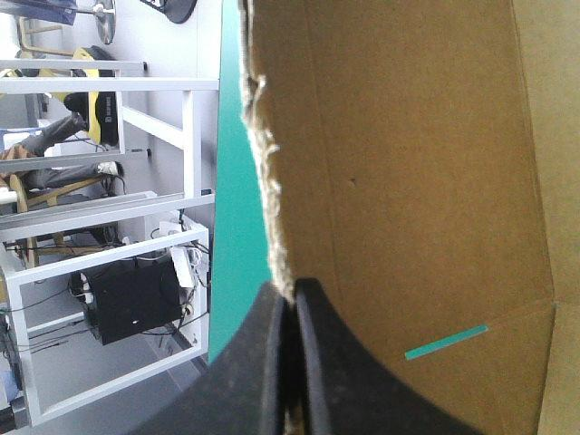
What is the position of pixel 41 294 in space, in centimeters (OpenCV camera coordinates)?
(-147.9, 60.3, 273.1)

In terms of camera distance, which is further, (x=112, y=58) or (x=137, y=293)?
(x=112, y=58)

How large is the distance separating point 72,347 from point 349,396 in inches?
127.98

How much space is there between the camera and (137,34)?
2.75 meters

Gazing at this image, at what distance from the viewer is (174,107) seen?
2.41 m

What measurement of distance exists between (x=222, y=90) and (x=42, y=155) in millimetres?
3454

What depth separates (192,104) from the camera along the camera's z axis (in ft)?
6.54

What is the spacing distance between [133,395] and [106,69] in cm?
197.1

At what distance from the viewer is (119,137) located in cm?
288.3

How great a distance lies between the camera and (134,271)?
2130 millimetres

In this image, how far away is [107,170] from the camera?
11.380 ft

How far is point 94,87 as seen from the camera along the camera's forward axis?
1.69 metres

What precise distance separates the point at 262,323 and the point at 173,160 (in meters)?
2.59

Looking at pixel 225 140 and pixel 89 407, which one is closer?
pixel 225 140

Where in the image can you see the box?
(399, 180)

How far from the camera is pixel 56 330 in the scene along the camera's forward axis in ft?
8.78

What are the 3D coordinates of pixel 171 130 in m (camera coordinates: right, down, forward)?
(-0.571, -0.320, 2.232)
